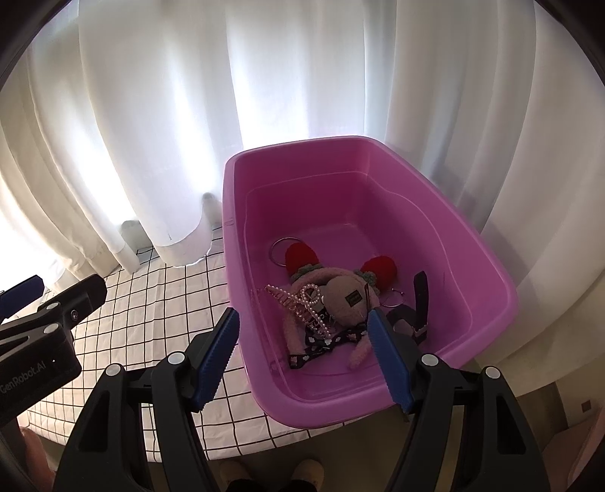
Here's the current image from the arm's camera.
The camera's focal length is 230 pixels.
Judging by eye, pixel (117, 305) is 36.6 centimetres from the camera.
distance from pixel (117, 305) to pixel (253, 359) is roughly 42.7 centimetres
Pixel (172, 293) is at a depth of 38.7 centimetres.
